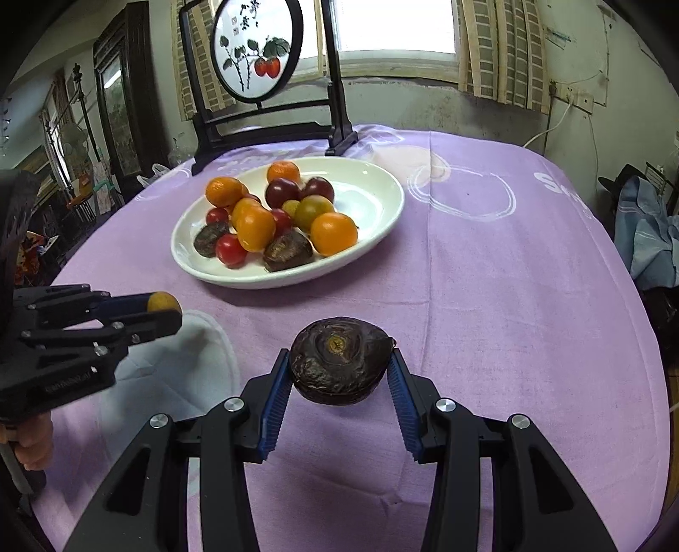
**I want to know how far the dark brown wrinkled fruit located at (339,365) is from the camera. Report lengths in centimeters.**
10.7 cm.

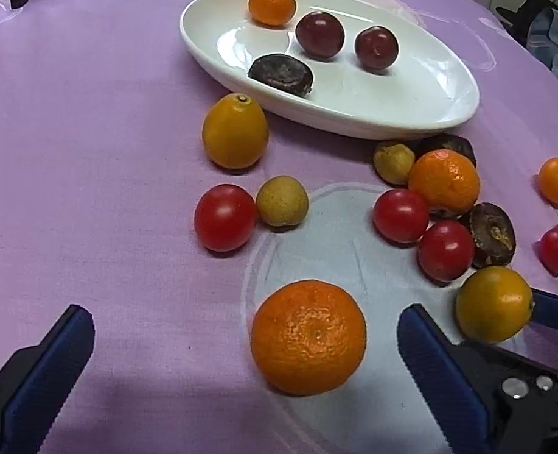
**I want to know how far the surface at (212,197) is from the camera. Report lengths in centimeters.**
16.6 cm.

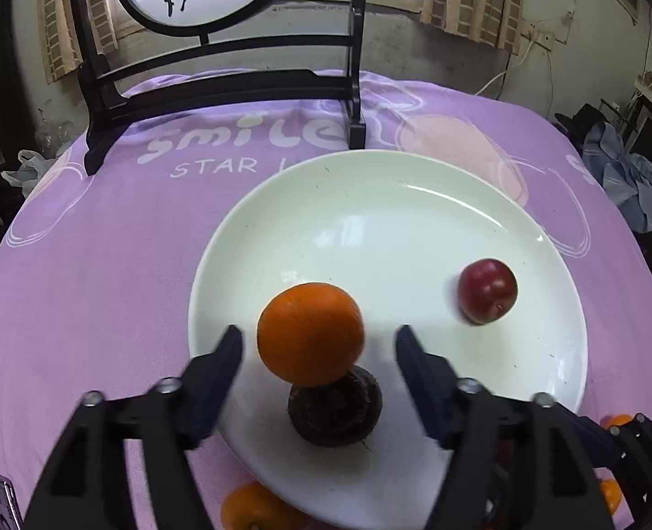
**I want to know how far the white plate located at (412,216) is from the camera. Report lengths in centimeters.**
21.0 cm.

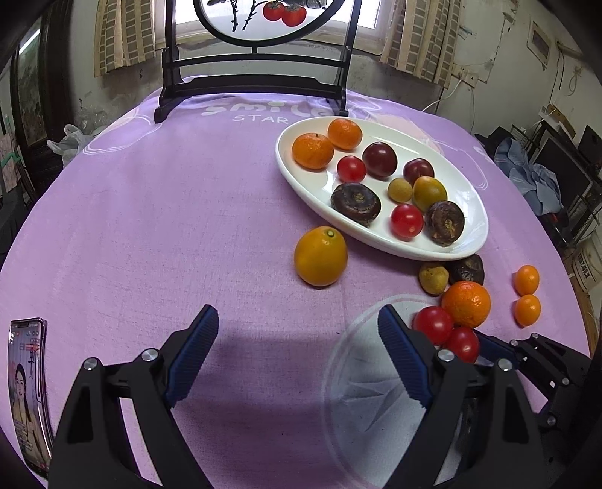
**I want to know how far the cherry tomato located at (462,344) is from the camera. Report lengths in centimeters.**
12.1 cm.

